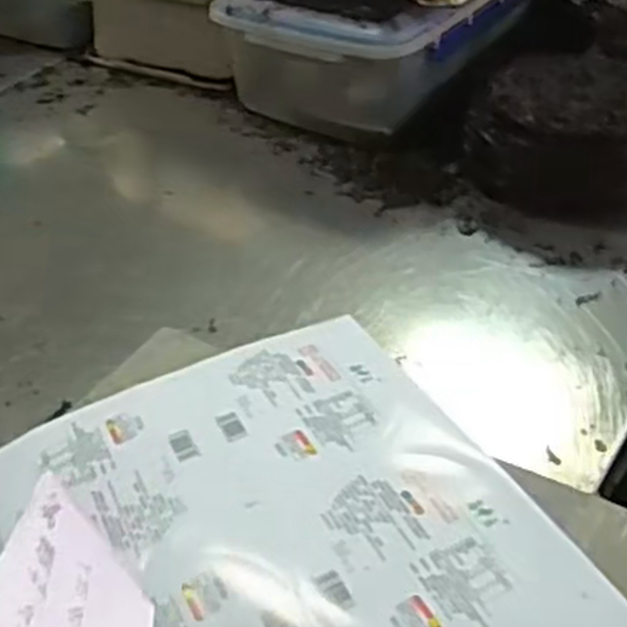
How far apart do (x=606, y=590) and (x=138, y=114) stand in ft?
3.756

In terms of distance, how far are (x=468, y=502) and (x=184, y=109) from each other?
934 millimetres

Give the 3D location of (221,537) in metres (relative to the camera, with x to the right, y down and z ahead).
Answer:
(-0.063, 0.151, 0.655)

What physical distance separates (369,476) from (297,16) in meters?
0.639

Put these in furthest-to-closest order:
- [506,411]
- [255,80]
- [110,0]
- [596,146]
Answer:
[110,0] > [255,80] > [596,146] > [506,411]

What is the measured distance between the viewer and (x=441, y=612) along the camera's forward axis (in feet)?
1.956

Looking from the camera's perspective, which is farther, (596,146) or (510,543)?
(596,146)

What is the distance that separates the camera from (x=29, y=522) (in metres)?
0.370

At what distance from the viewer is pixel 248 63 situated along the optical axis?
1.228m

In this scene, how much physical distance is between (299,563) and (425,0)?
67.3 centimetres

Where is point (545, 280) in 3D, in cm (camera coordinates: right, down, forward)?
(23.1, -3.5, 92.7)

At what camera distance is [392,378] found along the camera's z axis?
761mm

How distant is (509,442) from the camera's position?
30.55 inches

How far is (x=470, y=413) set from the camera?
805 mm

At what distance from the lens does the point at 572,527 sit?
640 millimetres

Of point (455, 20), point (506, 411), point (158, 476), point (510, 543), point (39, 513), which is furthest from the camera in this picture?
point (455, 20)

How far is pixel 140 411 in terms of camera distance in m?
0.746

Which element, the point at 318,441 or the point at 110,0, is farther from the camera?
the point at 110,0

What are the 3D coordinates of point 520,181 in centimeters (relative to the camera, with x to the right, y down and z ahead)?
(23.0, -14.6, 101.1)

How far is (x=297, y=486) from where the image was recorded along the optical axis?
67.6 centimetres

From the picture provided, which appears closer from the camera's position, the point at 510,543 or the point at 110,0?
the point at 510,543

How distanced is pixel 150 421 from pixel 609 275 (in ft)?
1.553

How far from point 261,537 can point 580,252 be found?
49.4 centimetres
